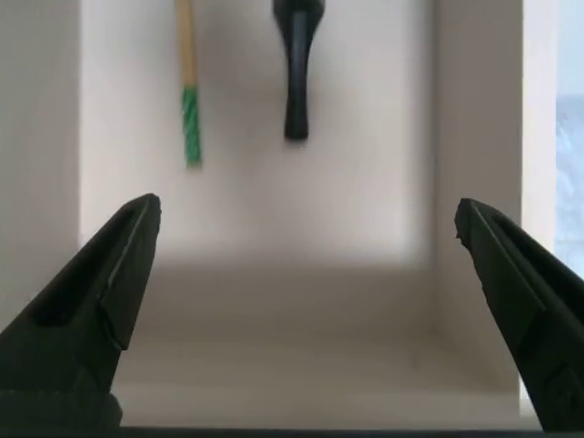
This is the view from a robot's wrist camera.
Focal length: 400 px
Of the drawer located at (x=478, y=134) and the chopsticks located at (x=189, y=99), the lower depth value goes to the drawer.
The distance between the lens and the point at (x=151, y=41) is 0.351 m.
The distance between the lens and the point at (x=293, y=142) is 0.367 m.
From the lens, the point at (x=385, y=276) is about 0.367 m away.
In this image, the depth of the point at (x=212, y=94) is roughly 0.360 m.
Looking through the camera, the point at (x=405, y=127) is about 0.367 m away.
